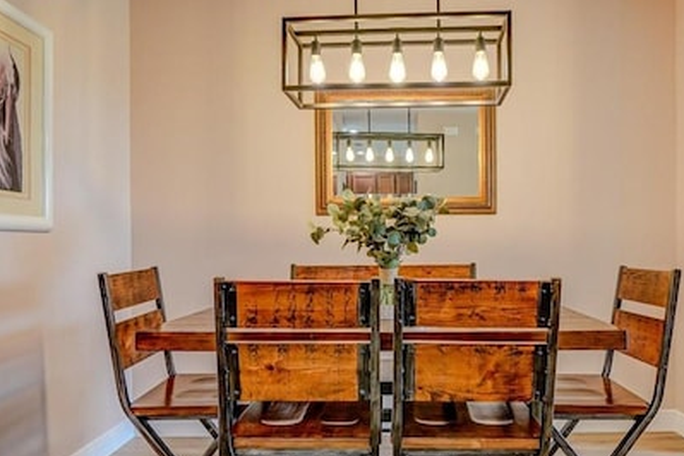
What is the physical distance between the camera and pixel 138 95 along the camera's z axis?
3490 mm

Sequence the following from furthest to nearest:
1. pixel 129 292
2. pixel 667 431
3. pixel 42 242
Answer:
pixel 667 431, pixel 42 242, pixel 129 292

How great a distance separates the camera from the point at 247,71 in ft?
11.4

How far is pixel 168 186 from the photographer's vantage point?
347 cm

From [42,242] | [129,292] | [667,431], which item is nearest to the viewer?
[129,292]

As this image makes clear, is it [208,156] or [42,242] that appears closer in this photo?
[42,242]

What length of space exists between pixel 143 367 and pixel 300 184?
4.45 ft

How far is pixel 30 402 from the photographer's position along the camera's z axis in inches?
97.3

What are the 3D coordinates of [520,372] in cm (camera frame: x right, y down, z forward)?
(46, 37, 151)

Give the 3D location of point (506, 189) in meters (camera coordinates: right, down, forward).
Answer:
(0.92, -0.21, 3.33)

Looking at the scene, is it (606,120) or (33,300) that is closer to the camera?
(33,300)

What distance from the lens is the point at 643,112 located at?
3.29 metres

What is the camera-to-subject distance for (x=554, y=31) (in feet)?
11.0

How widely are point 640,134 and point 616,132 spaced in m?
0.14

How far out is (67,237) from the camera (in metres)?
2.79

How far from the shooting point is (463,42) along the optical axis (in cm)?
233

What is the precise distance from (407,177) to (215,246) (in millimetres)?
1133

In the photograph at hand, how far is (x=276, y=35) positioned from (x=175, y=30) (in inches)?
22.1

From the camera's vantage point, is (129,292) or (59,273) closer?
(129,292)

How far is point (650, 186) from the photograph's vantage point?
10.7 feet

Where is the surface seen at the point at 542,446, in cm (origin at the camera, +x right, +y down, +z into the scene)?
(53, 58, 155)

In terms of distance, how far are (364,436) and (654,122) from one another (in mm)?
2638

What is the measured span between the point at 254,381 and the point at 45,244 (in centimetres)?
147
